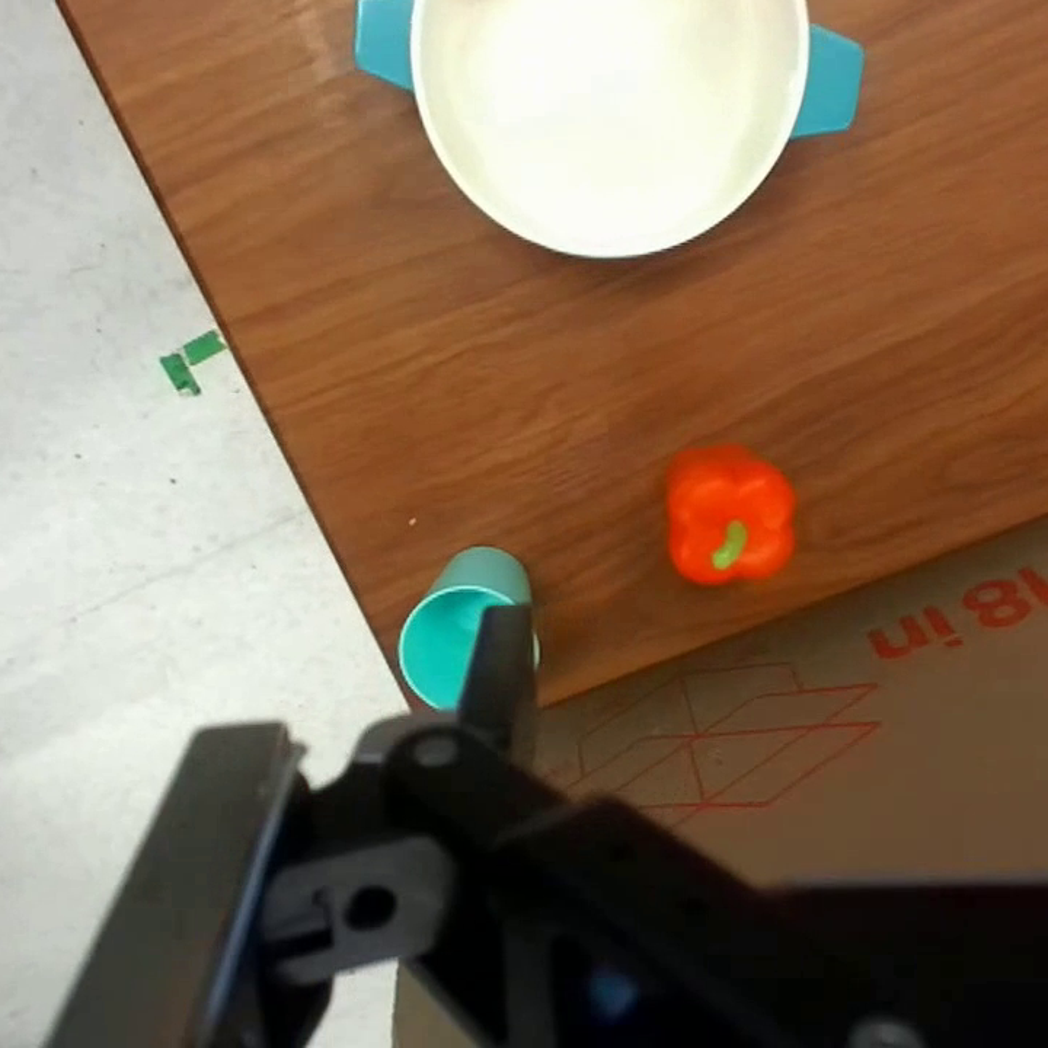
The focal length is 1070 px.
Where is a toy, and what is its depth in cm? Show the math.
Position in the image: (731, 492)
Opposite edges: (669, 516), (792, 511)
Size in pixels = √((792 - 669)² + (516 - 511)²) = 123 px
Physical size ≈ 4.3 cm
Distance = focal length × physical size / size in pixels = 1070 × 4.3 / 123 = 37.4 cm
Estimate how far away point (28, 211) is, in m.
1.083
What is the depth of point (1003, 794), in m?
0.322
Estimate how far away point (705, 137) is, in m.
0.384
